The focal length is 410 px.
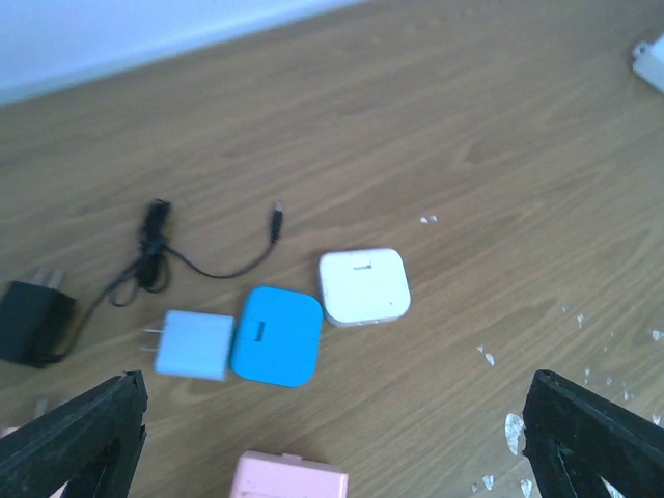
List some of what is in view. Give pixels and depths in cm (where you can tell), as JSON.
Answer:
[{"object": "black adapter", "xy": [31, 322], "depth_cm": 24.9}, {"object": "thin black cable", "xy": [156, 254]}]

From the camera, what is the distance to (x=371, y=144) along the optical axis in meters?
0.376

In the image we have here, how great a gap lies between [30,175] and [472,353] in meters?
0.372

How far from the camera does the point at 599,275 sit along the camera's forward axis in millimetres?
354

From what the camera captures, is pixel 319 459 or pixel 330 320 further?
pixel 330 320

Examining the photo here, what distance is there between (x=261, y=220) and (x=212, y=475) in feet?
0.605

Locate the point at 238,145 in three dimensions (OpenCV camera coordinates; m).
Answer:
(-0.081, -0.094, 0.356)

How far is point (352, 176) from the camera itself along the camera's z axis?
359mm

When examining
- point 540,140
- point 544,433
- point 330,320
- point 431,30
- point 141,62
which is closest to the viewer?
point 544,433

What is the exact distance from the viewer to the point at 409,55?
0.430 meters

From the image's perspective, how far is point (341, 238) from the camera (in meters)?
0.334

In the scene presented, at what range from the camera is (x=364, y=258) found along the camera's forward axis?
0.311 m

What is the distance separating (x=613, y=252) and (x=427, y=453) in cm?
25.1

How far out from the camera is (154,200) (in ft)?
1.060

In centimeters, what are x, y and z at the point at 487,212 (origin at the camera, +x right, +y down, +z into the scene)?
(14.0, -3.7, 36.4)

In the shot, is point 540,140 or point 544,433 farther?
point 540,140

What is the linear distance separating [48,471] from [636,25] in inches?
27.43

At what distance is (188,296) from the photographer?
29.8 centimetres
